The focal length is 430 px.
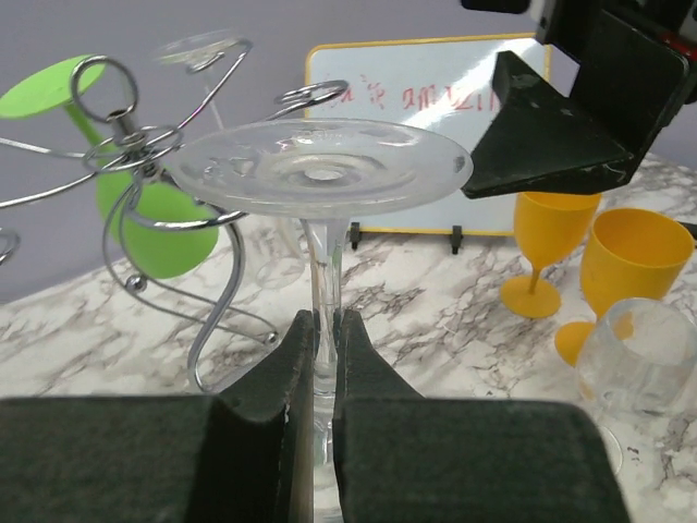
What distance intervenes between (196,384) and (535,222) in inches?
14.58

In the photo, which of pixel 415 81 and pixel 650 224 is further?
pixel 415 81

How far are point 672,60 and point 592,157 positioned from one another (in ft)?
0.132

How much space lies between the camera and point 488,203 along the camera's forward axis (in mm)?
611

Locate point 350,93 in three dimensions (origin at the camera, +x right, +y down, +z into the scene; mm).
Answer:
(-3, -261, 639)

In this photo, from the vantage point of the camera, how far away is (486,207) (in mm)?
613

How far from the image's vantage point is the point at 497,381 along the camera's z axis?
18.41 inches

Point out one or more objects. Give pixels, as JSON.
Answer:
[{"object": "wine glass", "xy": [321, 163]}, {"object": "wire rack", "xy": [142, 163]}]

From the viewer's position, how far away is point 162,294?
0.623m

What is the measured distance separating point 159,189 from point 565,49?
29.2 cm

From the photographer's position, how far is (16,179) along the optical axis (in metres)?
0.571

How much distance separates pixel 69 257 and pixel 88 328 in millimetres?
150

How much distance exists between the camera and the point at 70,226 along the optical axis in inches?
25.11

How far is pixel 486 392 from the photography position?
0.459 metres

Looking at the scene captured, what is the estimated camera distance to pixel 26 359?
0.554 metres

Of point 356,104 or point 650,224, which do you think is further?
point 356,104

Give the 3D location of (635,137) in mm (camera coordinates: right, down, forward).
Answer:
(117, -53, 174)
